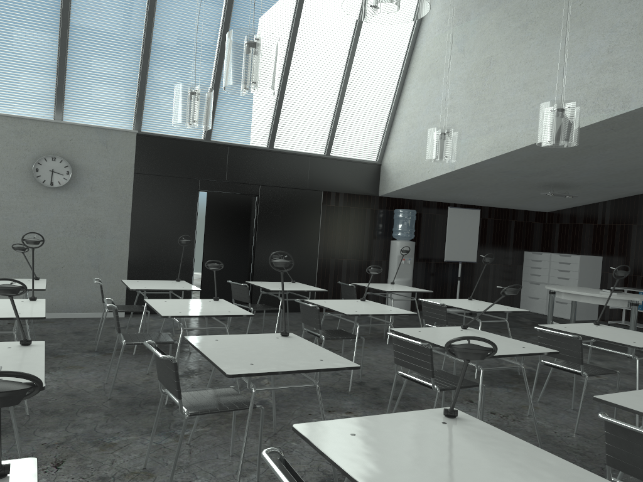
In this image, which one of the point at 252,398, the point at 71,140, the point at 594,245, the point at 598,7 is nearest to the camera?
the point at 252,398

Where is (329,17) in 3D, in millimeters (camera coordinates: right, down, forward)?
(116, -3290, 8208)

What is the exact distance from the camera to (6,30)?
265 inches

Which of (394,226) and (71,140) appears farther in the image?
(394,226)

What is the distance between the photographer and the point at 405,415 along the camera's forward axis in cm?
210

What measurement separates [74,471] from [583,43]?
20.3 feet

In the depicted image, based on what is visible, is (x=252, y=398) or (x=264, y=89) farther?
(x=264, y=89)

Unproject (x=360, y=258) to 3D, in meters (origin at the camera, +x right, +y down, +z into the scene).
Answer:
(0.66, 0.30, 9.39)

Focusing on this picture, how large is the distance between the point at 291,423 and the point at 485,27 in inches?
236

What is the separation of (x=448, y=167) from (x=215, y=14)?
386 centimetres

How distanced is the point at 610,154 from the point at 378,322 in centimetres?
388

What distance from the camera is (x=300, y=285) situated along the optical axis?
265 inches

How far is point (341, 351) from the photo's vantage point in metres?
6.23

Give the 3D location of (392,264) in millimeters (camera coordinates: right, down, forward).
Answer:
(1191, 394, 9307)

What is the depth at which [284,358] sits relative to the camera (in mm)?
2903

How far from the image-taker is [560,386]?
5246mm

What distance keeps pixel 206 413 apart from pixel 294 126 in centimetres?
644

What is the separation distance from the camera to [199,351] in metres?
2.96

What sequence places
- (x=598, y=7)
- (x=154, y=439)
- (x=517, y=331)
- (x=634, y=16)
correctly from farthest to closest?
(x=517, y=331), (x=598, y=7), (x=634, y=16), (x=154, y=439)

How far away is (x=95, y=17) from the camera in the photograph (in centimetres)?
707

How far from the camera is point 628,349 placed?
6807 millimetres

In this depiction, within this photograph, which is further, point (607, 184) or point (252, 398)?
point (607, 184)

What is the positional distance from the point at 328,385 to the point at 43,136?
16.2 feet
